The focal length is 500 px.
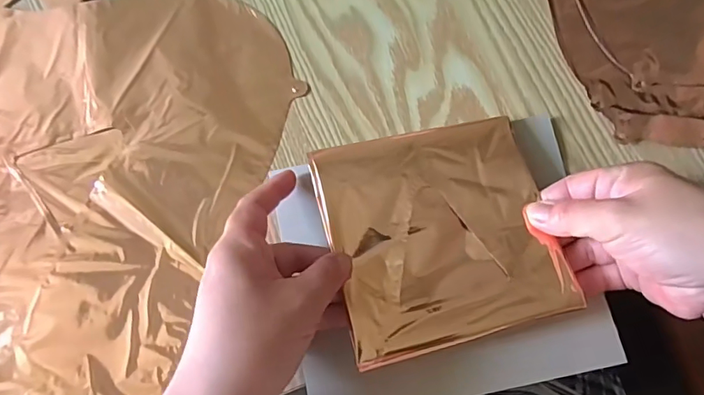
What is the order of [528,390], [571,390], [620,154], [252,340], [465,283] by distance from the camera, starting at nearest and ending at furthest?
1. [252,340]
2. [465,283]
3. [620,154]
4. [528,390]
5. [571,390]

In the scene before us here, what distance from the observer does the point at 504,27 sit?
0.365 meters

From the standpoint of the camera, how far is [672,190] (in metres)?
0.245

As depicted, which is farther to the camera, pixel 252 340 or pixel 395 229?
pixel 395 229

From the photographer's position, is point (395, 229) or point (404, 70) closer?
point (395, 229)

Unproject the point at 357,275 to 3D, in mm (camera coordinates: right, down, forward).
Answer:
(3, 47, 299)

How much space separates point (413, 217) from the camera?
0.309m

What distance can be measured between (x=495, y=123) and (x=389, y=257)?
0.111 metres

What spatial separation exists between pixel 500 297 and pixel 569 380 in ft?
0.783

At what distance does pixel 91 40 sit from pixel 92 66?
0.84 inches

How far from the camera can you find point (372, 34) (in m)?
0.366

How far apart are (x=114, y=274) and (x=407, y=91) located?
23.4 cm

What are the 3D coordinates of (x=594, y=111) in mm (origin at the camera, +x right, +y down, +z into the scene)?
(167, -59, 342)

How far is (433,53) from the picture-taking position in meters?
0.360

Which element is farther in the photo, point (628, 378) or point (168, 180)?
point (628, 378)

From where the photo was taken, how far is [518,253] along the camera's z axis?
29.8 cm

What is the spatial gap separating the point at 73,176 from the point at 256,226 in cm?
15.7

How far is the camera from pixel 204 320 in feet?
0.799

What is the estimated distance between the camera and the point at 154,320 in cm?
31.9

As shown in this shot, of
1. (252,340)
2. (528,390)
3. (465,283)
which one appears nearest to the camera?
(252,340)

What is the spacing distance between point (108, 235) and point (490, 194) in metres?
0.253

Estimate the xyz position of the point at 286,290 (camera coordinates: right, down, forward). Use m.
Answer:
(-0.033, 0.047, 0.250)

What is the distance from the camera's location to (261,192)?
29.6 cm
